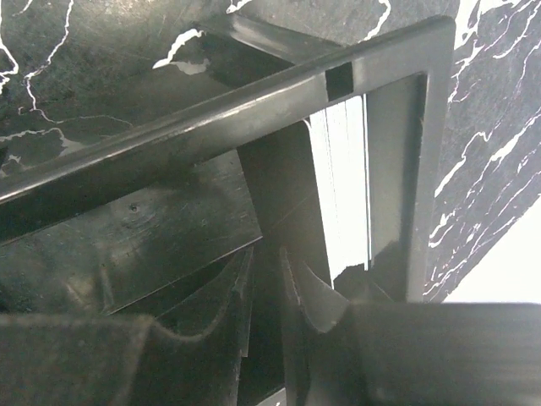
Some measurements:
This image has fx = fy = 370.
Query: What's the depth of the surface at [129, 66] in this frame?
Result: 129 millimetres
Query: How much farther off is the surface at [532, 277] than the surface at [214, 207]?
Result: 176 millimetres
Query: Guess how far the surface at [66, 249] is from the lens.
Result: 152 millimetres
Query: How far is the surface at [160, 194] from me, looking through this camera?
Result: 159 millimetres
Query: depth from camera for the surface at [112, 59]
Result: 126 millimetres
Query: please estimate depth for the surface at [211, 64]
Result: 133 millimetres
